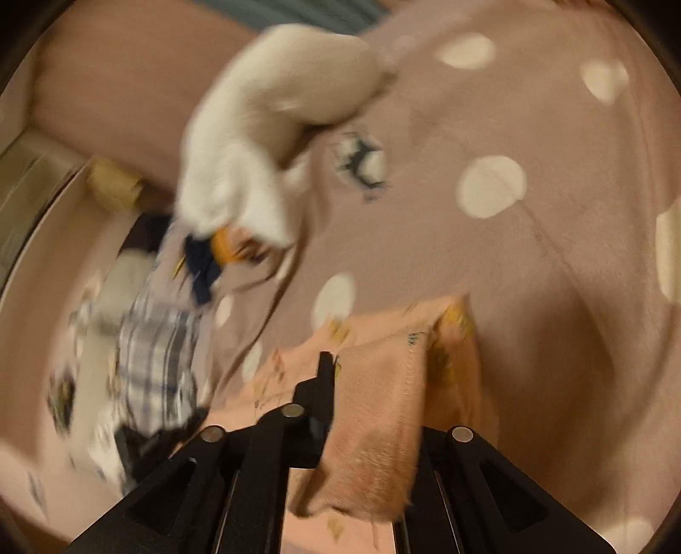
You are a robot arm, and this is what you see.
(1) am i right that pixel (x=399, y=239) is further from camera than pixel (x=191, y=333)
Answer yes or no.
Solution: no
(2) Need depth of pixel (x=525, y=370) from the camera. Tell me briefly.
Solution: Pixel (x=525, y=370) sits 11.2 centimetres from the camera.
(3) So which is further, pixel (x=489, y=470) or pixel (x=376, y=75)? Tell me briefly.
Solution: Comparing pixel (x=376, y=75) and pixel (x=489, y=470), the more distant object is pixel (x=376, y=75).
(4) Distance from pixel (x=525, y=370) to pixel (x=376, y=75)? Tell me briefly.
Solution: The vector from pixel (x=376, y=75) to pixel (x=525, y=370) has a length of 35.2 centimetres.
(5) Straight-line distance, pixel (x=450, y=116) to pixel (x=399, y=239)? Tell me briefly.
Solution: The distance from pixel (x=450, y=116) to pixel (x=399, y=239) is 14.1 centimetres.
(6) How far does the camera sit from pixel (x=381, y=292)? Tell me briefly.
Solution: Along the camera's viewing axis, pixel (x=381, y=292) is 22.3 centimetres out.
